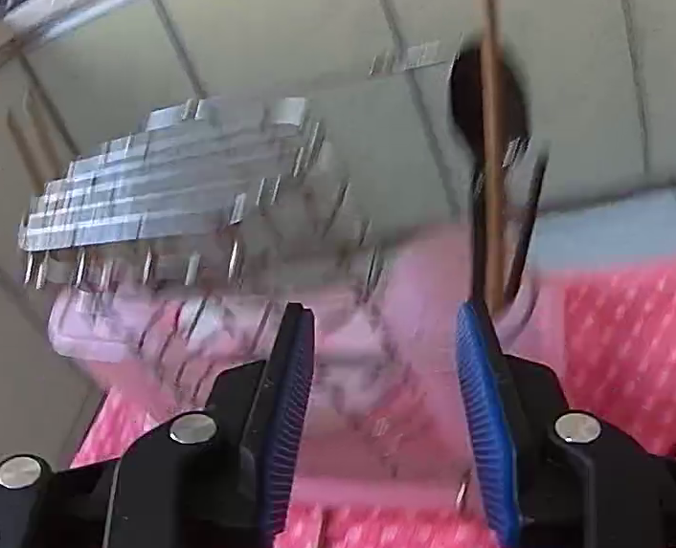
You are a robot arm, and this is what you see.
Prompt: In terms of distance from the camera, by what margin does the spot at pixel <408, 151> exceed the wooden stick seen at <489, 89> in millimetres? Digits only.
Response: 912

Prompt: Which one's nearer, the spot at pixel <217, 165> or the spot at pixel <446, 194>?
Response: spot at pixel <217, 165>

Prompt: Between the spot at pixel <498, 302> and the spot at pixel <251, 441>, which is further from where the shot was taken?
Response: spot at pixel <498, 302>

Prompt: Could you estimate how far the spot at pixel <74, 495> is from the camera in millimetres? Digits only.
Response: 75

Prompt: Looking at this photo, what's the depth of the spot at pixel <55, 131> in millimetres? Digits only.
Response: 1193

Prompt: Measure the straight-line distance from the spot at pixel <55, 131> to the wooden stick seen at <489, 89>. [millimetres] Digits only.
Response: 1239

